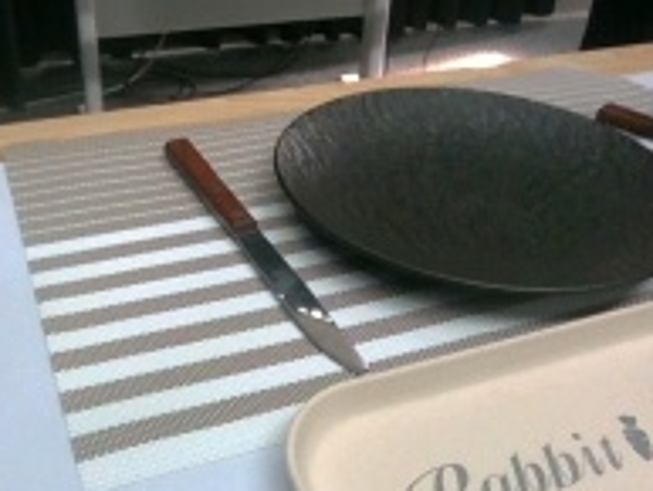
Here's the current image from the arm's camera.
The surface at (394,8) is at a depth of 246.4 cm.
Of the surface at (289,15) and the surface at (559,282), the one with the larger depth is the surface at (289,15).
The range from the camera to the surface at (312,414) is 25.4 cm.
